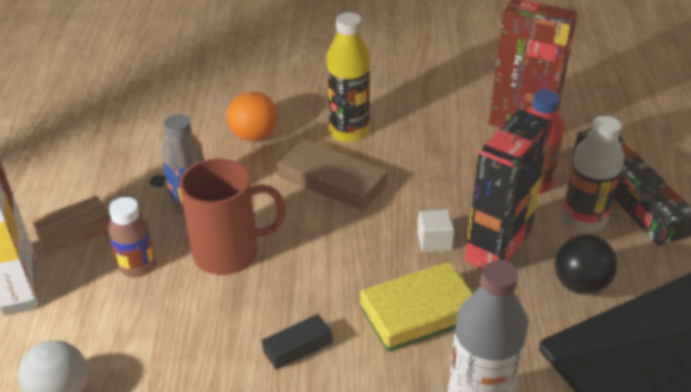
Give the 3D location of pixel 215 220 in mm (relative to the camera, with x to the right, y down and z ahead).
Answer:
(-142, 27, 963)

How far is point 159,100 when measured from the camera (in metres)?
1.285

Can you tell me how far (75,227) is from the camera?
1046 millimetres

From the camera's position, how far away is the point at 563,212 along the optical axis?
1.081 metres

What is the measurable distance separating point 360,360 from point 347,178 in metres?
0.271

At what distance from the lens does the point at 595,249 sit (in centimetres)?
95.3

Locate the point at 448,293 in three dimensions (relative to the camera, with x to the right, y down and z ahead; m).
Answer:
(0.111, 0.105, 0.957)

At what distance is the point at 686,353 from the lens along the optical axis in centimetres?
91.2

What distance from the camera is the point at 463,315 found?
779 millimetres

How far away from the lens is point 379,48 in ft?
4.537

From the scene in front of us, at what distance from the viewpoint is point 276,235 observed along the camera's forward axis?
1.069 m

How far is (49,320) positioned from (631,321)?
63.2 centimetres

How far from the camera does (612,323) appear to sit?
944 mm

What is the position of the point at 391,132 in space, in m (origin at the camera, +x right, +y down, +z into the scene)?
(0.062, -0.086, 1.221)

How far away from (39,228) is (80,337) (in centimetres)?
16.6
